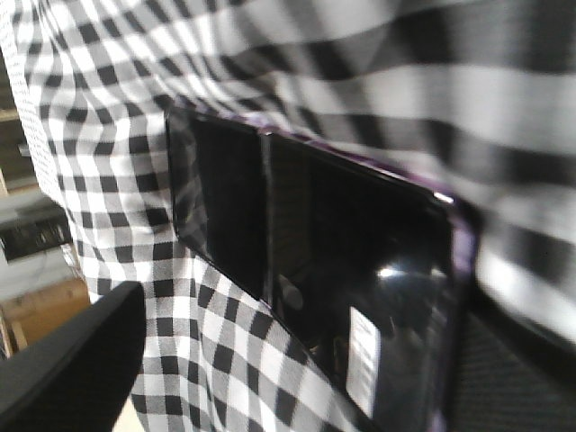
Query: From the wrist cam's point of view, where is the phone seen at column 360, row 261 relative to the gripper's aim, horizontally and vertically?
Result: 1.9 cm to the right and 1.2 cm up
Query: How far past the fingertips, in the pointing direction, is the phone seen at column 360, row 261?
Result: 0.6 cm
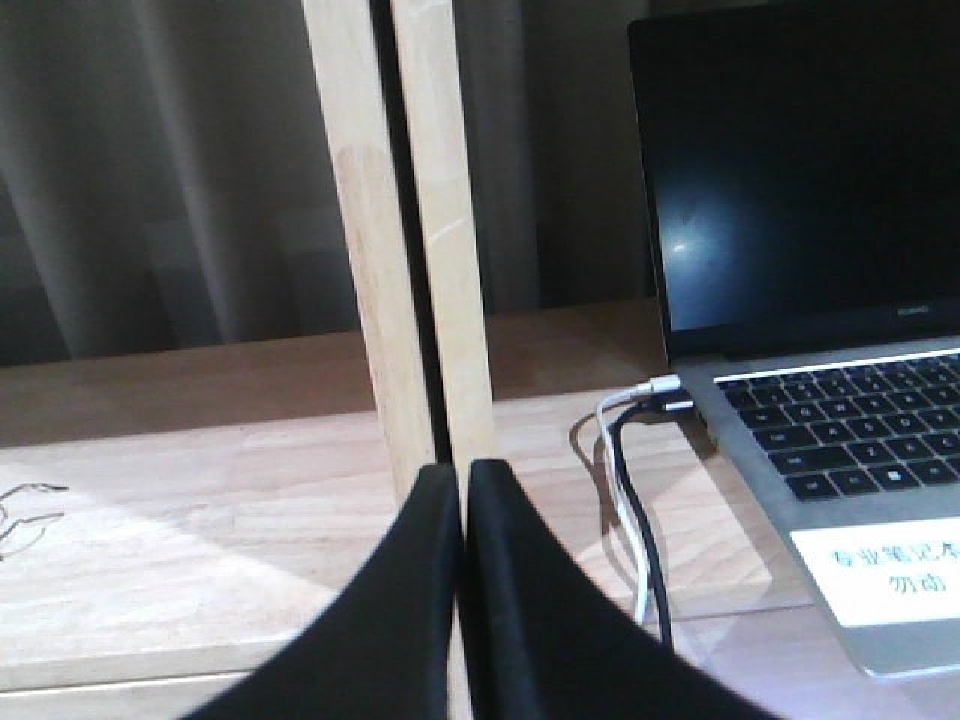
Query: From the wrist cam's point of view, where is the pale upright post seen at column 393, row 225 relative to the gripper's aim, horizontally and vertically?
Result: 2.1 cm to the left and 1.5 cm up
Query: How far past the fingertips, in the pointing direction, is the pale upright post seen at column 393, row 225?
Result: 13.4 cm
